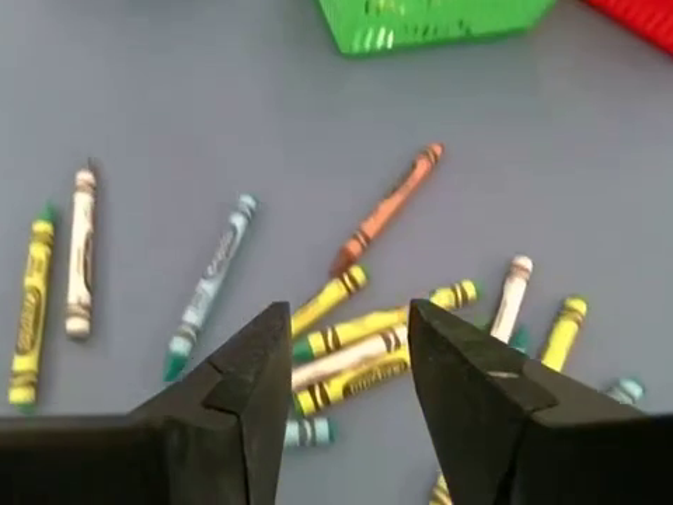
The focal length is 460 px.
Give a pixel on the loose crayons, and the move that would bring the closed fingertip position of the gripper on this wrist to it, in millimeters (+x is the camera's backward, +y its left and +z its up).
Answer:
(379, 341), offset (-80, -14, -19)

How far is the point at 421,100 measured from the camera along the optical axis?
10.24 inches

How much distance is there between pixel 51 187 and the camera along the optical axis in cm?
20.9

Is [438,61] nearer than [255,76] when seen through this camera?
No

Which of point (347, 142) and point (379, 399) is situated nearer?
point (379, 399)

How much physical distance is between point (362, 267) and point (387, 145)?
7.6 cm

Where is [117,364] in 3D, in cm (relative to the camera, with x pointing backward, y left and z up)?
(-17.8, 8.8, -4.5)

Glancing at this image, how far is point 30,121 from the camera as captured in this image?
22.4 centimetres

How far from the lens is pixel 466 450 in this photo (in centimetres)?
7.9

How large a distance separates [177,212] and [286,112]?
81 mm

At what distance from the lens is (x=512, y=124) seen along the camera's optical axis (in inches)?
10.25

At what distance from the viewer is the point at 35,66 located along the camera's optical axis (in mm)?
240

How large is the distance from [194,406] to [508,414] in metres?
0.044

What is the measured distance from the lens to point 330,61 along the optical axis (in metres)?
0.266

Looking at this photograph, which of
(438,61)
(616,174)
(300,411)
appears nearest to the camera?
(300,411)

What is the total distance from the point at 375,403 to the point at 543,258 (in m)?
0.108

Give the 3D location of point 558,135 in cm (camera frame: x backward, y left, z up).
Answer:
(-26.0, -12.2, 6.5)

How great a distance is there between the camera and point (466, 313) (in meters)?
0.207
